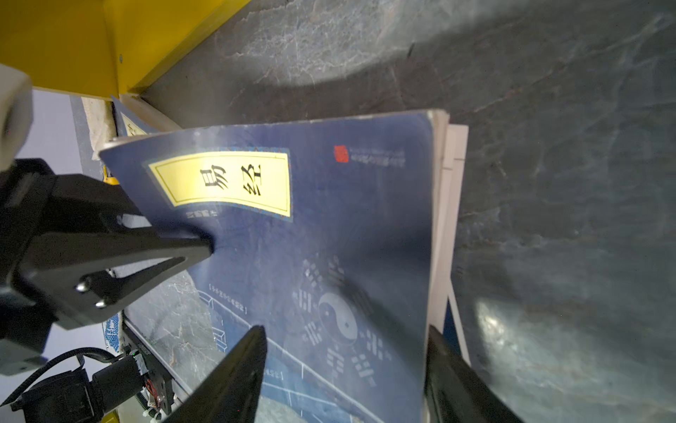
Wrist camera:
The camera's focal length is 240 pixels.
Aligning the fingers with the label near [245, 178], as seen in the wrist camera, takes a vertical move of four centimetres up.
In the photo, the label near [245, 178] is found to the left of the gripper.
The approach depth from the fingertips to the label near [245, 178] is about seven centimetres.
In the tool frame, the up-or-down offset from the tool line to the navy book near [322, 204] is four centimetres up.
The gripper's remaining advance to be level with the navy book near [322, 204] is three centimetres.
